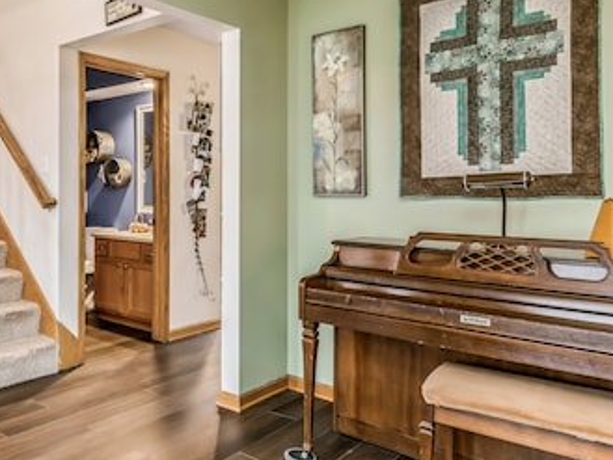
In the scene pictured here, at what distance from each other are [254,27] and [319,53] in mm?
403

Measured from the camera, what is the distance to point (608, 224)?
91.1 inches

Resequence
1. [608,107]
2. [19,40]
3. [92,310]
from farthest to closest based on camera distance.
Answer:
[92,310] → [19,40] → [608,107]

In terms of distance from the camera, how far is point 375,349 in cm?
279

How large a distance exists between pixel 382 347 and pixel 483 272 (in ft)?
2.25

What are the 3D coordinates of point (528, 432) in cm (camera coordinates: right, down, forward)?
(72, 68, 208)

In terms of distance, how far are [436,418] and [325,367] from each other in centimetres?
114

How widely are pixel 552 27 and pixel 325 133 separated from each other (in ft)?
3.84

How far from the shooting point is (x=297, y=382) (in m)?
3.45

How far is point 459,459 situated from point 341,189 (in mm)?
1411

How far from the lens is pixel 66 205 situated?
3.57m

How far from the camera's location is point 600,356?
79.2 inches

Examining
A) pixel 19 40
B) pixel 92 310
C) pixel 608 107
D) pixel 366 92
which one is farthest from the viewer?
pixel 92 310

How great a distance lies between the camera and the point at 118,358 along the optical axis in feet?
12.7

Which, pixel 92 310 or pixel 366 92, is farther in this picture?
pixel 92 310

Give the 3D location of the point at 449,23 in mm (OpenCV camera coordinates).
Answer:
(656, -987, 2798)

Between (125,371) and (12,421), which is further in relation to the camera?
(125,371)

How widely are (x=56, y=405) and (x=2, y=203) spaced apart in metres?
1.78

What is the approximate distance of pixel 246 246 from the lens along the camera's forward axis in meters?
3.15

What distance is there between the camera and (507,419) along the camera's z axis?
2091 mm

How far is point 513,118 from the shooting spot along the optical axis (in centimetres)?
268

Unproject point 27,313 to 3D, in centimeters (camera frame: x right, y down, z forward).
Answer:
(-188, 57, 351)

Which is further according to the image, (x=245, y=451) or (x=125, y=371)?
(x=125, y=371)
